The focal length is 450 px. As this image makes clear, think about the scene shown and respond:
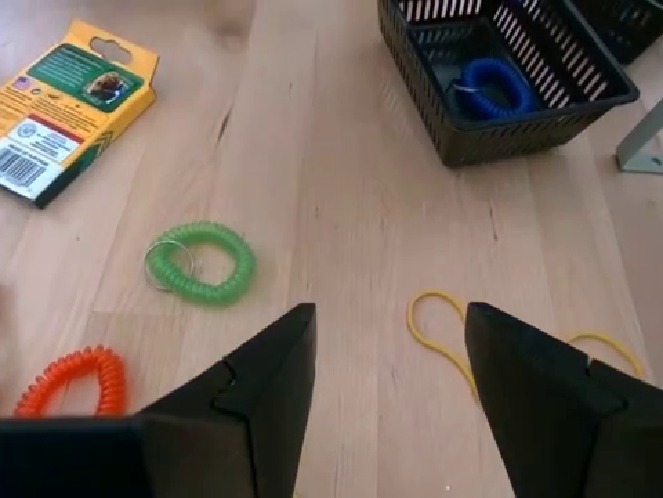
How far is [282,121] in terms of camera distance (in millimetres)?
283

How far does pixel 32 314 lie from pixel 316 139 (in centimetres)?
17.6

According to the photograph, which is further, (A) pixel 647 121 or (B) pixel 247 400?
(A) pixel 647 121

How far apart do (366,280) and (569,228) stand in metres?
0.126

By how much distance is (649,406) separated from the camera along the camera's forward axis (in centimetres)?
5.7

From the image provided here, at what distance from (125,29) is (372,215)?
221 mm

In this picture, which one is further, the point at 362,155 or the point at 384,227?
the point at 362,155

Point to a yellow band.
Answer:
(439, 332)

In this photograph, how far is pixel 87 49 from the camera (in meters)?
0.286

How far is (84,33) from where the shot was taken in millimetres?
289

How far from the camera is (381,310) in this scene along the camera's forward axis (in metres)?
0.228

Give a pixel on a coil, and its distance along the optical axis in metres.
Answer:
(492, 86), 0.299 metres

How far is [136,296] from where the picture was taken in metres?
0.227

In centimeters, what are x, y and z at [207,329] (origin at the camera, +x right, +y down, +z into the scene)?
(-5.9, 3.9, 22.0)

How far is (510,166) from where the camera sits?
0.902 ft

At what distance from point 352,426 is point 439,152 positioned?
16.3 centimetres

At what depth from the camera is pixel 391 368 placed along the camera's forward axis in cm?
21.5

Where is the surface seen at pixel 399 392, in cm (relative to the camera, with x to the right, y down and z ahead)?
(3.2, 6.7, 21.0)

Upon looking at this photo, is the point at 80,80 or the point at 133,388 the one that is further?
the point at 80,80
